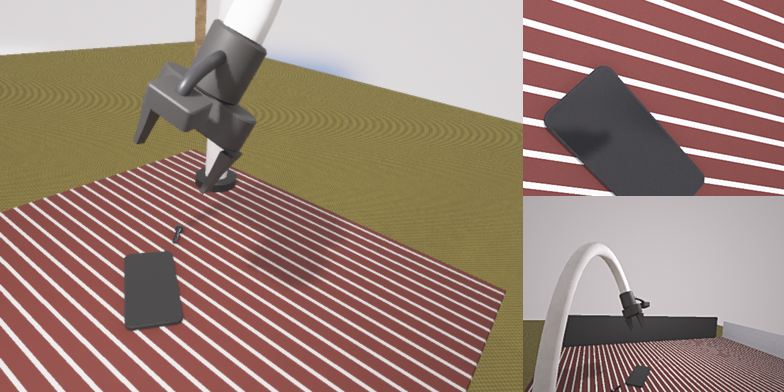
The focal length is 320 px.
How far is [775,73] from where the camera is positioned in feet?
1.162

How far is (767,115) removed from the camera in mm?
351

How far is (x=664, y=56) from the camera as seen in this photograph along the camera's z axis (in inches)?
12.27

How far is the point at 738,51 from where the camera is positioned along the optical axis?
339mm

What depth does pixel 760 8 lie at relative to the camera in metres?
0.347

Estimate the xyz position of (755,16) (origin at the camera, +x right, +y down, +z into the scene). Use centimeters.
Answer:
(10.9, -8.6, 34.5)

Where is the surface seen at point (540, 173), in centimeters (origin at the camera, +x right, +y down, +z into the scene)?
(-9.6, 6.4, 27.5)

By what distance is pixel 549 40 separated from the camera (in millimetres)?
278

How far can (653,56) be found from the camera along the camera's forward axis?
30.8 centimetres

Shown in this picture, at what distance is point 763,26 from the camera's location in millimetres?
349

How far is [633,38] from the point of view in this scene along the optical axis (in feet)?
0.990
